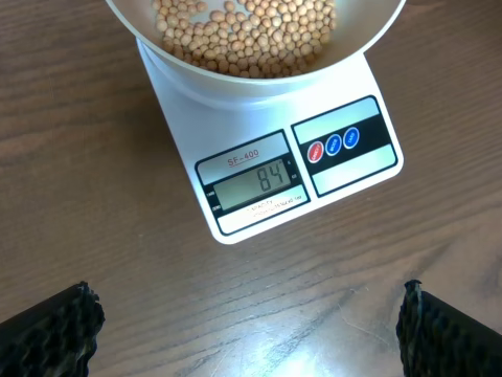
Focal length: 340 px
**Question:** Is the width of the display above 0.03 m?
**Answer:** no

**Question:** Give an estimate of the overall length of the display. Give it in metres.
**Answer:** 0.051

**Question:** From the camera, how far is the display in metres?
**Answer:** 0.244

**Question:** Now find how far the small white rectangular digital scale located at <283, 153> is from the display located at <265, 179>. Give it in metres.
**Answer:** 0.023

